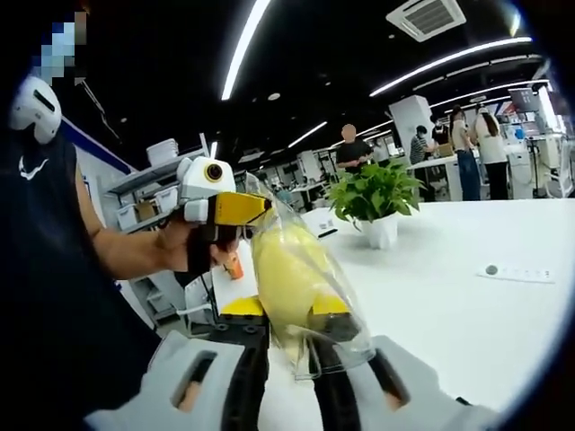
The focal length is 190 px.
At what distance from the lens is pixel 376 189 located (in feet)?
1.927

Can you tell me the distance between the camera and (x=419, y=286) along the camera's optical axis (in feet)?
1.224

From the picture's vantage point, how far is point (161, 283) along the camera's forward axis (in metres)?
0.994

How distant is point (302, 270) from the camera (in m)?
0.088

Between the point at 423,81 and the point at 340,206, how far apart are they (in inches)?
200.23

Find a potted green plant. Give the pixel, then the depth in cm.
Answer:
(375, 196), 55.9 cm

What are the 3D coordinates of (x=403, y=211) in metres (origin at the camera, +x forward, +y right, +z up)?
(0.581, 0.407, 0.002)

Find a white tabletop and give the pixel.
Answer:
(467, 305)

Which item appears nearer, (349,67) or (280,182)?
(349,67)

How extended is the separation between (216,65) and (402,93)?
15.641 feet

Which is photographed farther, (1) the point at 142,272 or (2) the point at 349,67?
(2) the point at 349,67

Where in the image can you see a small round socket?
[490, 268]

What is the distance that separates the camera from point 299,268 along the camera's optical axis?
89mm

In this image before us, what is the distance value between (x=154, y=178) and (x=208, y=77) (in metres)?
1.619

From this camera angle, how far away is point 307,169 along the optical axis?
20.493ft

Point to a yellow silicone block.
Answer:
(286, 269)

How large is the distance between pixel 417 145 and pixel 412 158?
1.059 feet

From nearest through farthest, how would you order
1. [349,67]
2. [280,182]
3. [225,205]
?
[225,205] → [349,67] → [280,182]

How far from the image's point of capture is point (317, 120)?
5.038 metres

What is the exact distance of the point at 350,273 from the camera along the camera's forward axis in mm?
579

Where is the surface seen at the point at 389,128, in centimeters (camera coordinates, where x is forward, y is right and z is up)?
(493.6, 317.3, 262.6)
